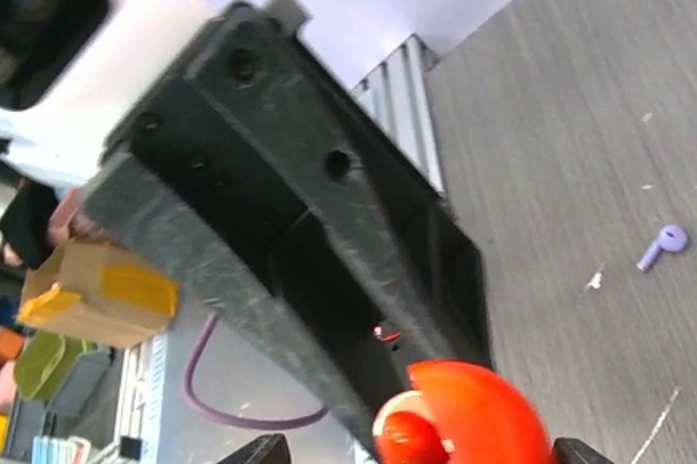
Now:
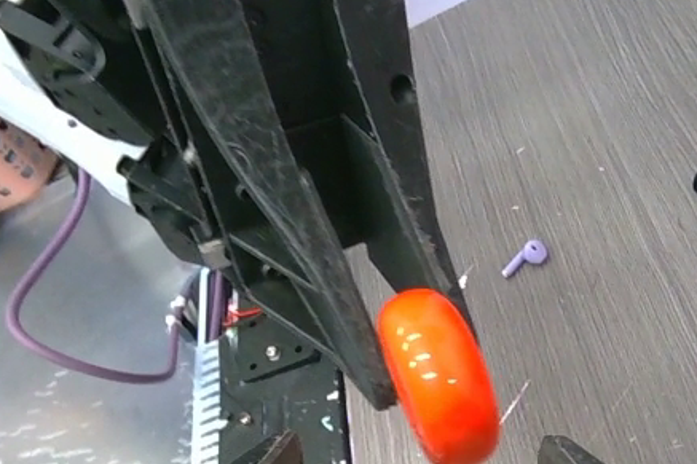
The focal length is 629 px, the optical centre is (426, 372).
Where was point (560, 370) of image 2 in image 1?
out of view
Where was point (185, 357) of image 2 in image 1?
hidden
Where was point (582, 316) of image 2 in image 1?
out of view
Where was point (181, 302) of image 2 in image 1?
hidden
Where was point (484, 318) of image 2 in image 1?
[622, 319]
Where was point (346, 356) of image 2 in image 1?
moved
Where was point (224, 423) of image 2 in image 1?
hidden
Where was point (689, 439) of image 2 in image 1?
out of view
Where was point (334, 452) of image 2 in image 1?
out of view
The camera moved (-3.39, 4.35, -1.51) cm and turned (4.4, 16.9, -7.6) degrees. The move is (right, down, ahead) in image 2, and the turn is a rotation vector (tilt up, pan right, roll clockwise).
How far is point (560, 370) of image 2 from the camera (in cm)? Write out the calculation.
In image 1: out of view, so can't triangulate
Depth ≈ 38.6 cm
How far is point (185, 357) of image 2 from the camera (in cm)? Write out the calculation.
In image 1: hidden, so can't triangulate
Depth ≈ 52.2 cm
